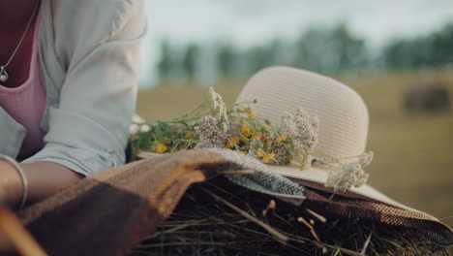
Input: How far do you reckon the white wildflower at (302,134) is from the straw sun hat at (331,121)?
a. 16cm
b. 9cm
Output: a
Input: Figure out whether the wildflower bouquet or the straw sun hat is nearer the camera.
a. the wildflower bouquet
b. the straw sun hat
Output: a
Input: Distance of the white wildflower at (302,134) from the lens?
a. 41cm
b. 58cm
c. 81cm
Output: c
Input: Let me know the depth of the spot at (303,98).
a. 52cm
b. 178cm
c. 96cm
d. 28cm
Output: c
